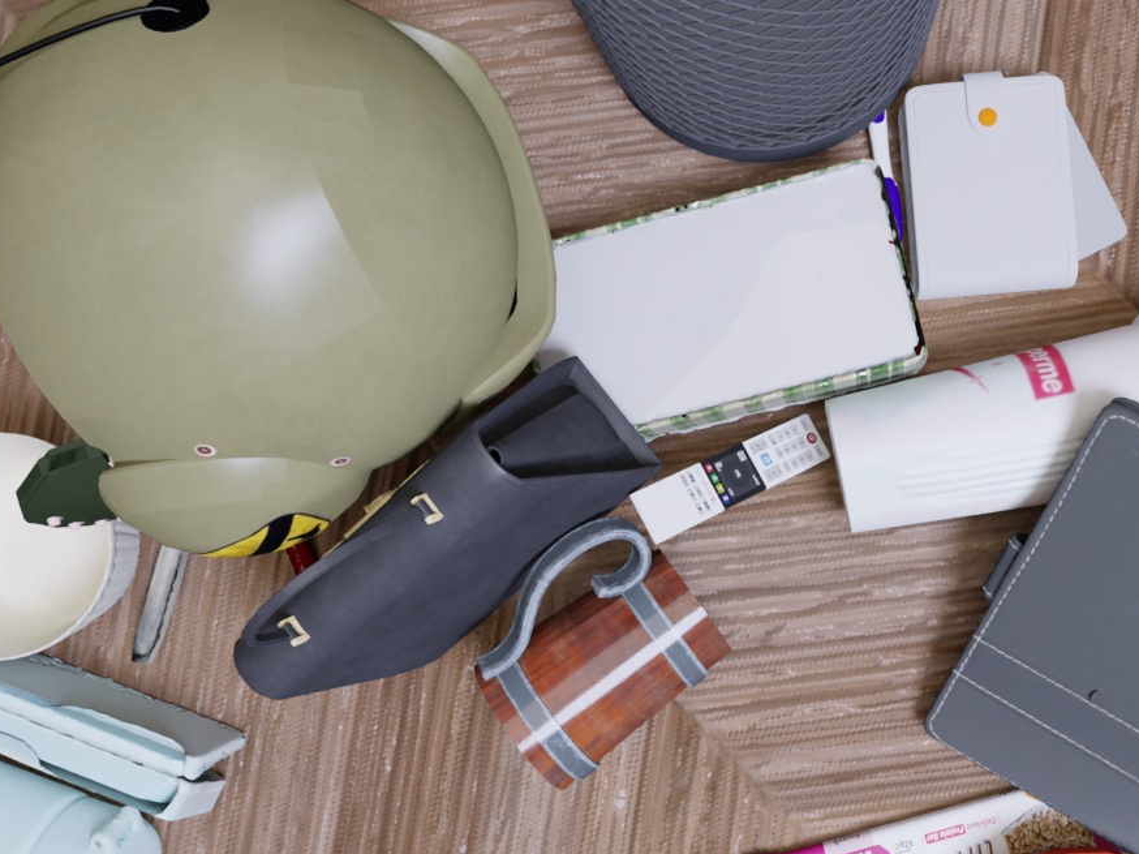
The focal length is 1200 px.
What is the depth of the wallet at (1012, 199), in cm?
65.1
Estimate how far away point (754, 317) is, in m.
0.610
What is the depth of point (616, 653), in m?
0.567
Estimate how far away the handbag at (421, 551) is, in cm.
53.8
